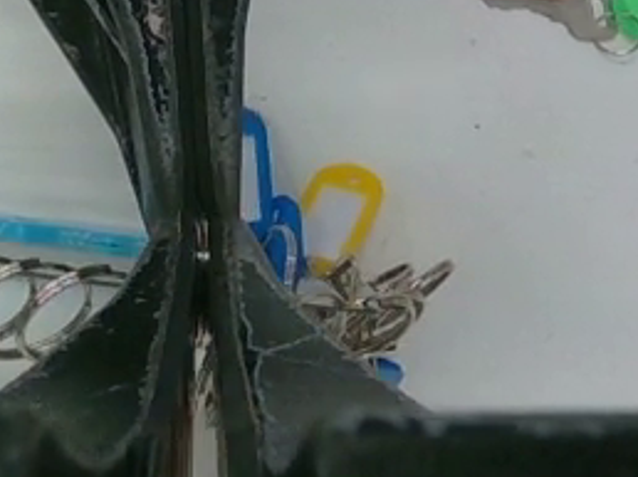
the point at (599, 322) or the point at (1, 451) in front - The point at (1, 451).
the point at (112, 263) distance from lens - 274 millimeters.
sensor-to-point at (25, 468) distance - 41 millimeters.
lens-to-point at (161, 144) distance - 148 millimeters.
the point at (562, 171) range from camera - 329 millimeters.
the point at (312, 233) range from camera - 295 millimeters.
